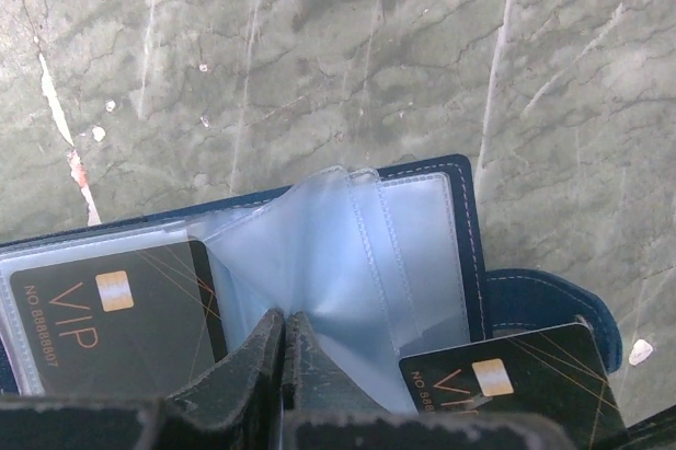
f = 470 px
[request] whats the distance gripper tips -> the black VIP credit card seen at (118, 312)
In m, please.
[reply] Looks like 0.050 meters.
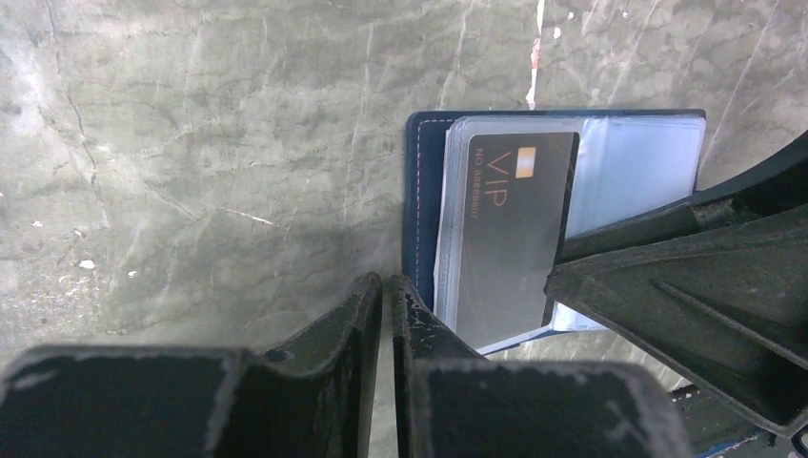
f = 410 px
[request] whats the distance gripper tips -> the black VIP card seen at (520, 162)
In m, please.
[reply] Looks like 0.065 meters.
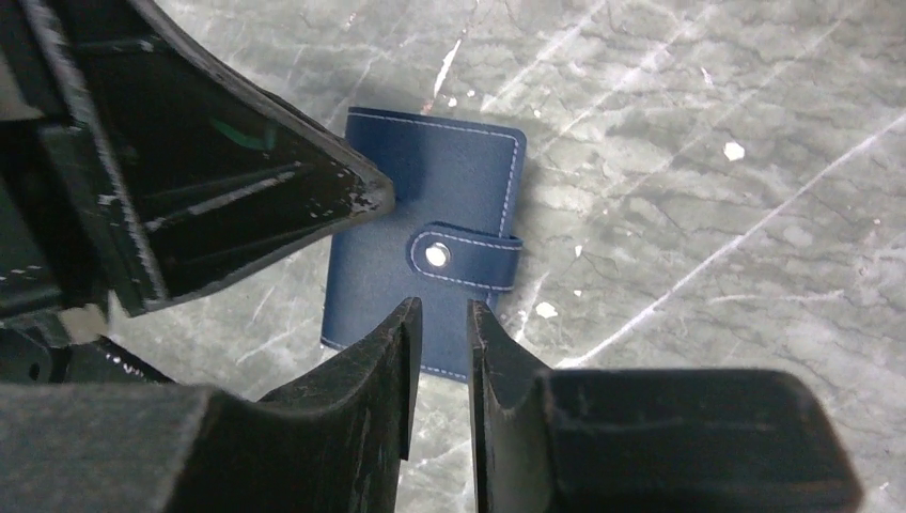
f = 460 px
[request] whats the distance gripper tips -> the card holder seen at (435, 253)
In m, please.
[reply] Looks like 0.038 meters.
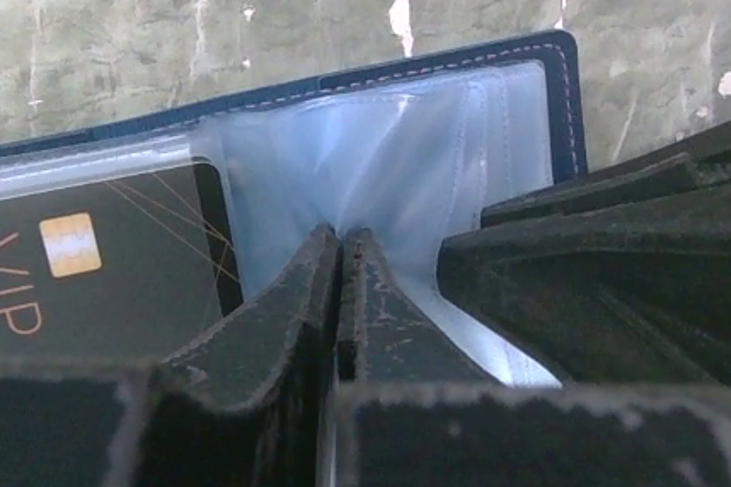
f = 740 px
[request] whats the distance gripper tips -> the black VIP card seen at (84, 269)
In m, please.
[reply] Looks like 0.050 meters.
